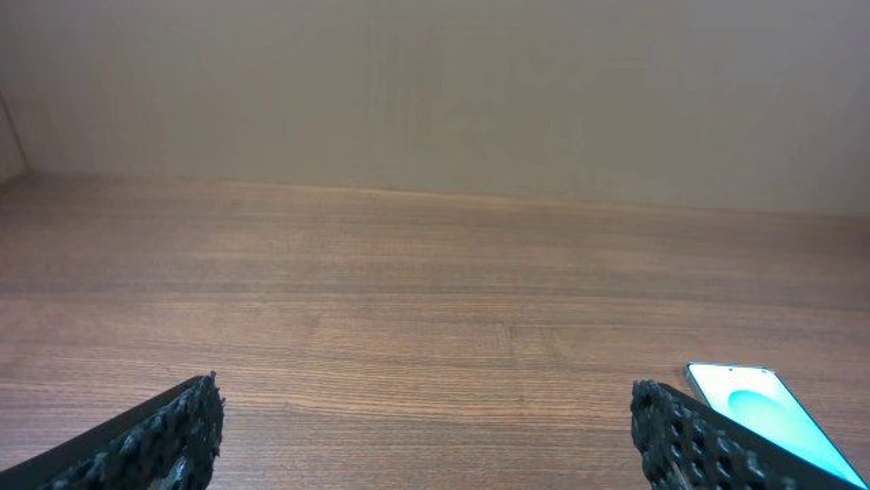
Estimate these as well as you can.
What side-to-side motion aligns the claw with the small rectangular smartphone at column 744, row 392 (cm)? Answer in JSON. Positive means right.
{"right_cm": 23.1}
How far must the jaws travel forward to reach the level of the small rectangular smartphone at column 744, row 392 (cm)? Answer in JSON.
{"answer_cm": 17.4}
